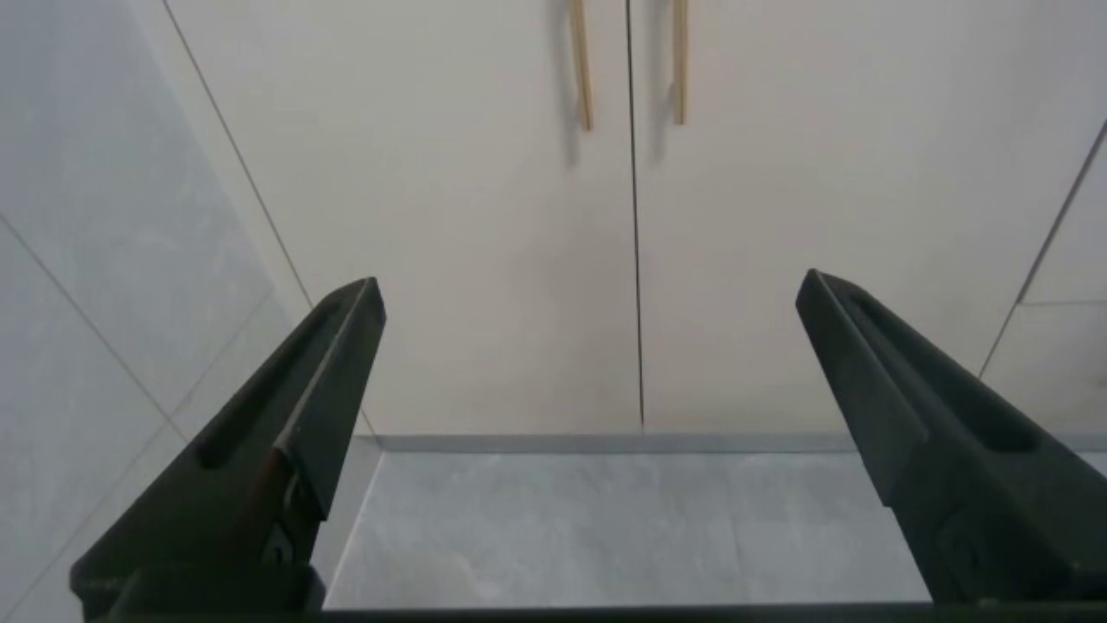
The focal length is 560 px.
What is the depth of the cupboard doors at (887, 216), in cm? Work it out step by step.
Physical size ≈ 42.3 cm
Edge pixels: (639, 216), (1057, 216)
Size in the image = 1057 - 639 = 418 px
Distance = focal length * physical size / size in the image = 560 * 42.3 / 418 = 56.7 cm
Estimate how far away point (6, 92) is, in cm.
39.9
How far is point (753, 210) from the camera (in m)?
0.57
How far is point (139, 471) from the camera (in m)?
0.50
